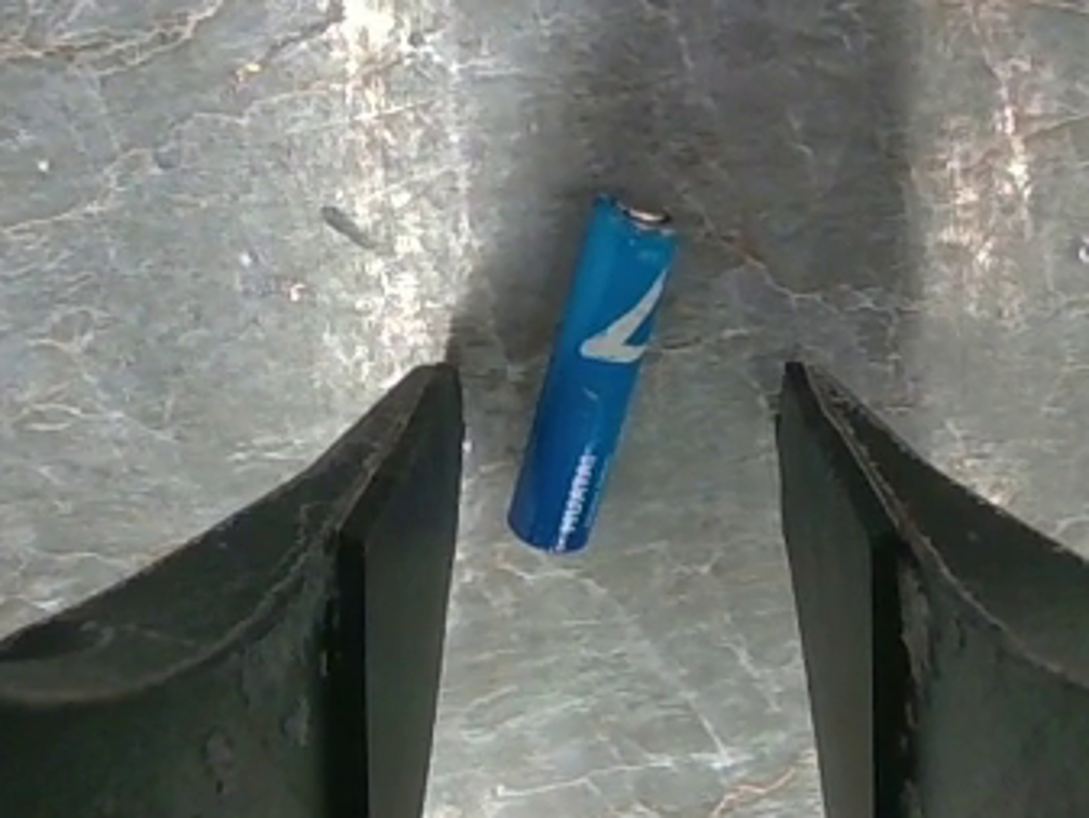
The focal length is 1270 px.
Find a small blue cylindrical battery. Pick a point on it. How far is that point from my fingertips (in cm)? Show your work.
Where the fingertips would meet: pixel (615, 403), depth ≈ 14.9 cm
Small blue cylindrical battery: pixel (628, 247), depth ≈ 14.0 cm
Forward = object depth − fingertip depth = 14.0 − 14.9 = -0.9 cm
Right of the fingertips ≈ 0.2 cm
Down from the fingertips ≈ -1.8 cm
Distance = √(forward² + right² + down²) = √((-0.9)² + 0.2² + (-1.8)²) = 2.0 cm
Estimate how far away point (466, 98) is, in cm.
14.6
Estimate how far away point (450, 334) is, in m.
0.154
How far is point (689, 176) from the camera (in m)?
0.146
